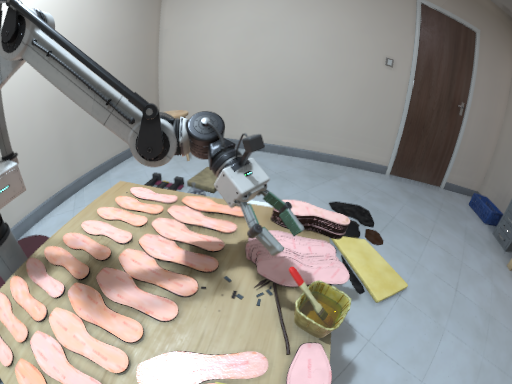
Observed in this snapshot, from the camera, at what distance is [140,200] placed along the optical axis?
29.01 inches

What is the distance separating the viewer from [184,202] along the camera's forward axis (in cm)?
73.1

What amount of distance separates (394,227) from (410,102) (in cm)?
136.4

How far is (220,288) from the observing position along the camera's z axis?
468mm

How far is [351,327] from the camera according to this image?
73.6cm

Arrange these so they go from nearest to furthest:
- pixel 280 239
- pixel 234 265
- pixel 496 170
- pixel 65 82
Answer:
pixel 65 82 → pixel 234 265 → pixel 280 239 → pixel 496 170

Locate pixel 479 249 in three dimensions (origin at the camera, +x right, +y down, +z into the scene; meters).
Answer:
(1.871, 0.481, 1.092)

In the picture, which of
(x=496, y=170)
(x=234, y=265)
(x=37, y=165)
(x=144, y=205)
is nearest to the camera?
(x=234, y=265)

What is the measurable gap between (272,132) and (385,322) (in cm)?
198.3

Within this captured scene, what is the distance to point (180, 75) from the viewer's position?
2122 mm

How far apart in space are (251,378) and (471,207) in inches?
112.95

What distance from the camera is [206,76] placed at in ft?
6.827

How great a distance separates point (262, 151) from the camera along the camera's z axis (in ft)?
7.770

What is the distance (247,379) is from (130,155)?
2.318 m

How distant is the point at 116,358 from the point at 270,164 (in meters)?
1.951

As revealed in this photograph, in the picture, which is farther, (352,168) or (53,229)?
(352,168)

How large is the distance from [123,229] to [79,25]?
5.687 ft

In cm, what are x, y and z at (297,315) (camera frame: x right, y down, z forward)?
(8.0, 23.8, 36.9)

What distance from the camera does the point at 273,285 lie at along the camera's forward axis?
0.479 meters

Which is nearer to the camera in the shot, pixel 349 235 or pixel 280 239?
pixel 280 239

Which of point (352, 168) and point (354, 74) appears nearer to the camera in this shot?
point (354, 74)

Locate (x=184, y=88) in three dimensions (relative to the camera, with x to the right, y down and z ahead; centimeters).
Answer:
(-80.9, -117.2, 219.3)

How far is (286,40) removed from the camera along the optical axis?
1739mm
